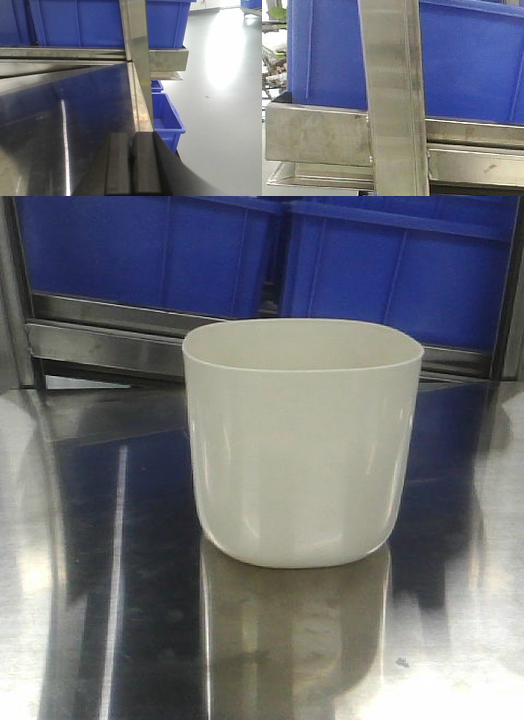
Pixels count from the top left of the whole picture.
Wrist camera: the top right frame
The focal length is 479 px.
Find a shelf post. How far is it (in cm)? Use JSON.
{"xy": [393, 92], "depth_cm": 51.5}
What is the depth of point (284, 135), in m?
0.586
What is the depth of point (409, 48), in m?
0.502
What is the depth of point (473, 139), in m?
0.593
